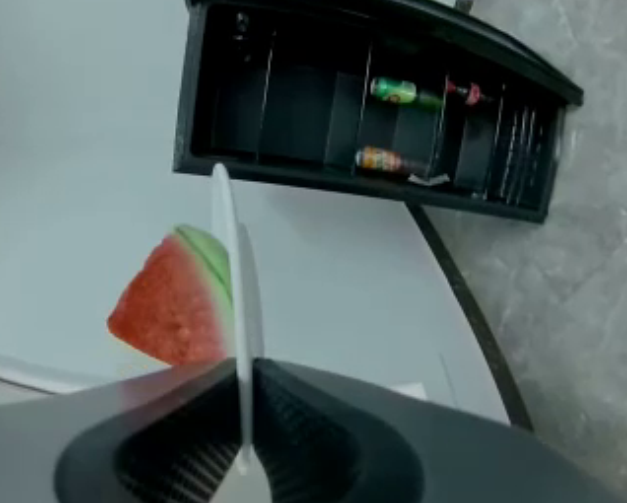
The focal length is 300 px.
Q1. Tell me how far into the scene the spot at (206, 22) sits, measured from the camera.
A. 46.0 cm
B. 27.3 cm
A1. A. 46.0 cm

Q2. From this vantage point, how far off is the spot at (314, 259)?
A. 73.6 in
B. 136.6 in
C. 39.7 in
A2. C. 39.7 in

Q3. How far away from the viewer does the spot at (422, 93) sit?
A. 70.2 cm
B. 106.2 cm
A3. A. 70.2 cm

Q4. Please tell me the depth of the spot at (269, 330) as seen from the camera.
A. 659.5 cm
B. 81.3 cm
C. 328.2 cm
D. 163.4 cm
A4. B. 81.3 cm

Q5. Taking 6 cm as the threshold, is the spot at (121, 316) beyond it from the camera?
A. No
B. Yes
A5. B. Yes

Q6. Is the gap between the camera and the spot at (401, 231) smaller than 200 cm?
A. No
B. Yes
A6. B. Yes

